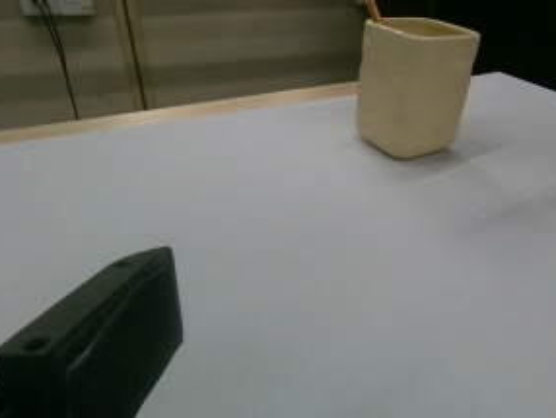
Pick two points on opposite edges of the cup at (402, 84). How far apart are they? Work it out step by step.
True size ≈ 9.8 cm
Edges: (361, 75), (465, 100)
Size in pixels = √((465 − 361)² + (100 − 75)²) = 107 px
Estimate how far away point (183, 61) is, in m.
1.44
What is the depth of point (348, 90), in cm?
62.3
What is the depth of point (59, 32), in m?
1.19
